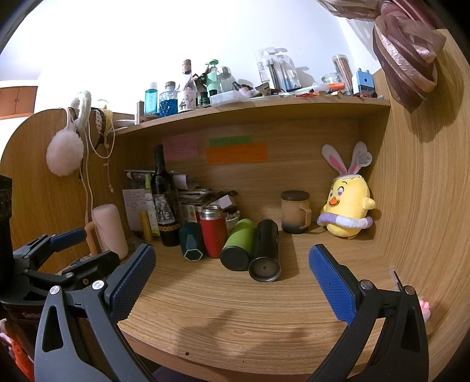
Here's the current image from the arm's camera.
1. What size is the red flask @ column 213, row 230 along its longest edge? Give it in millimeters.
134
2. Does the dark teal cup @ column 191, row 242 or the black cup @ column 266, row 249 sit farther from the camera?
dark teal cup
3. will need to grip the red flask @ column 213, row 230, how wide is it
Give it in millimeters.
60
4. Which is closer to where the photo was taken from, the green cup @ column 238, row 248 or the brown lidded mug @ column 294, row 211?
green cup
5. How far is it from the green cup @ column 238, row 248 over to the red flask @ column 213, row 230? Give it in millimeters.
82
